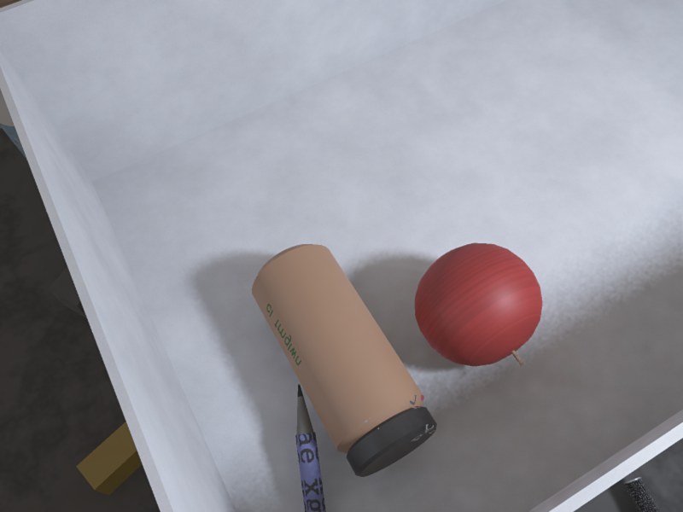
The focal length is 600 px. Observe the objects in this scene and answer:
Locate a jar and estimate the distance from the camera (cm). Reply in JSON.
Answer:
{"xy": [341, 358], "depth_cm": 36.1}

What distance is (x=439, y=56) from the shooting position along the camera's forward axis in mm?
570

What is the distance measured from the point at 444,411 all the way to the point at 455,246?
0.429 ft

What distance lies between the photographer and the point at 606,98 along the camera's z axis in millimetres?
536

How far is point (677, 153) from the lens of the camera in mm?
503

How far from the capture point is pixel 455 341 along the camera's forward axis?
0.369m

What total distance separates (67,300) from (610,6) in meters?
0.566

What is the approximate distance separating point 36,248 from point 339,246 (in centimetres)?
24.7

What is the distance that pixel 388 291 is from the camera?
45.1cm

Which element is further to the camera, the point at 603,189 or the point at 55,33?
the point at 603,189

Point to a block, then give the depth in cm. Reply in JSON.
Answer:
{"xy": [111, 462], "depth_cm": 37.8}

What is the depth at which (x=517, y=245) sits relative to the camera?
1.528 feet

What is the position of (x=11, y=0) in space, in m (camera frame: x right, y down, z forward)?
(-0.873, -0.676, 1.587)

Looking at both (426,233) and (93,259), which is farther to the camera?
(426,233)

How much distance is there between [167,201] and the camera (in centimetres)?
50.1

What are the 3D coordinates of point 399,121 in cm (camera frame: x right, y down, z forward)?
(5.2, -11.9, 53.3)

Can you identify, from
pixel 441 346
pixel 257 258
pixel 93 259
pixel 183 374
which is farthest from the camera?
pixel 257 258

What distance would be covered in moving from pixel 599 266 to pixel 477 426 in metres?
0.158

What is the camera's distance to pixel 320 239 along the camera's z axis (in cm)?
47.6
